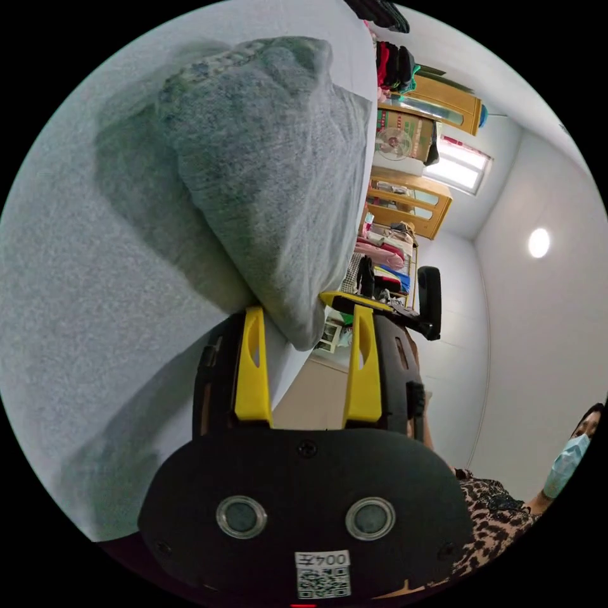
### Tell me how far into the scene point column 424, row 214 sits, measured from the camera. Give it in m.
Around 2.54 meters.

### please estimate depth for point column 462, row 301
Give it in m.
Around 2.16 meters.

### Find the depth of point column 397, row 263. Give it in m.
Around 2.05 meters.

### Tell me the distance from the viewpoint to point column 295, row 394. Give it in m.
Around 1.90 meters.

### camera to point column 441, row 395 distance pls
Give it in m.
Around 1.71 meters.

